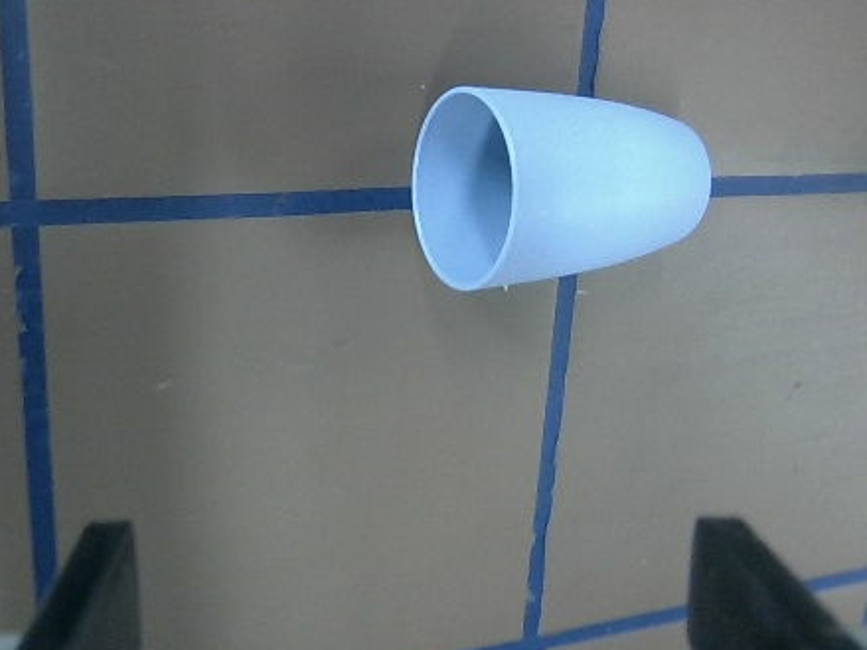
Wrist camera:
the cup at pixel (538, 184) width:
69 millimetres
